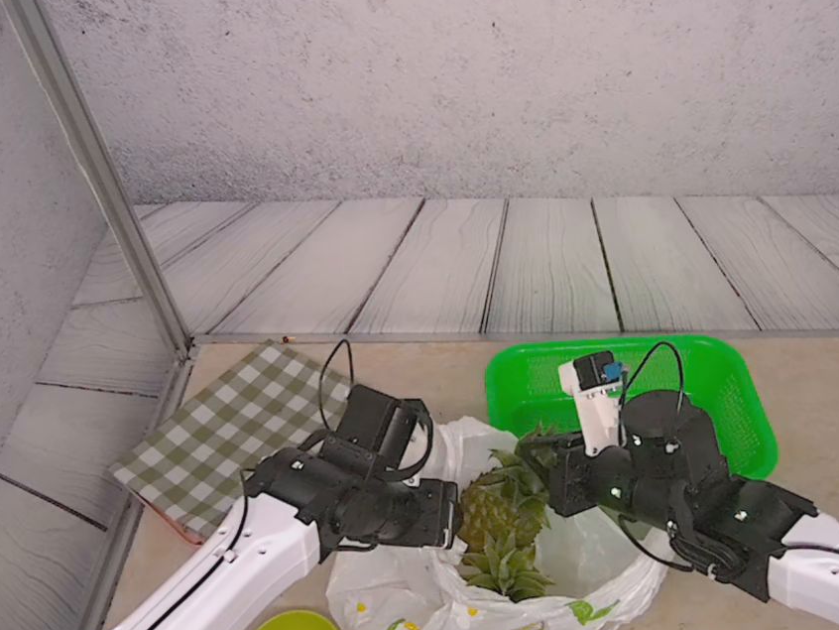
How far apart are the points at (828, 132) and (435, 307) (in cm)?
62.6
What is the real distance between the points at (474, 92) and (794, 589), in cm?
71.9
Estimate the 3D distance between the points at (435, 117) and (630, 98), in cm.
25.4
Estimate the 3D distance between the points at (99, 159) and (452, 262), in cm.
50.3
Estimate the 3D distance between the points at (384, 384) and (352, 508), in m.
0.606
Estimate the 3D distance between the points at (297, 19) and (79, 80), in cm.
29.3
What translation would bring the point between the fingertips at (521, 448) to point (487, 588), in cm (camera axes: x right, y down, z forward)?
-3.4, 13.4, -3.9
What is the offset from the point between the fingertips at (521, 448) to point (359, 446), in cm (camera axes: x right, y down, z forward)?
-14.1, -1.3, -14.4
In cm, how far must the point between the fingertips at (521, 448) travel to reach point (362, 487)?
22.1
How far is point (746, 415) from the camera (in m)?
1.013
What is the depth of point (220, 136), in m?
1.003
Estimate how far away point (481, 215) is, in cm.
110.0
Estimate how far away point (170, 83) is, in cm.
94.9
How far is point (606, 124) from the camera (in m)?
1.000
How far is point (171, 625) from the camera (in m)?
0.464
